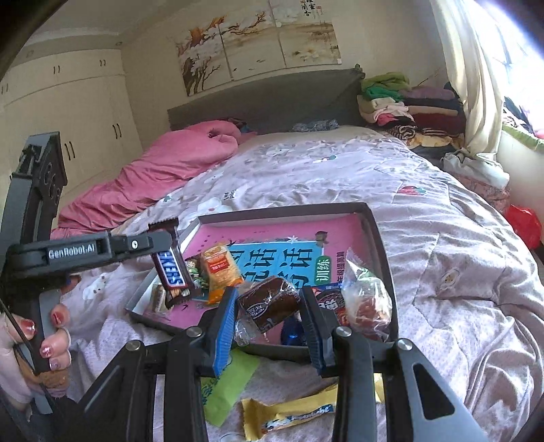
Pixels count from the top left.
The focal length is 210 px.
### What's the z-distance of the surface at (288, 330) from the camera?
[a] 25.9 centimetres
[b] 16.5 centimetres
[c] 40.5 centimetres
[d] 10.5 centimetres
[b]

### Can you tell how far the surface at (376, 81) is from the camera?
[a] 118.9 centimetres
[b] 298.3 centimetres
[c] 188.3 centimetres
[a]

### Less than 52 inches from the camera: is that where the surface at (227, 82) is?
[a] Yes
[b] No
[b]

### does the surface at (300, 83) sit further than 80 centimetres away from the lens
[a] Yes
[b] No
[a]

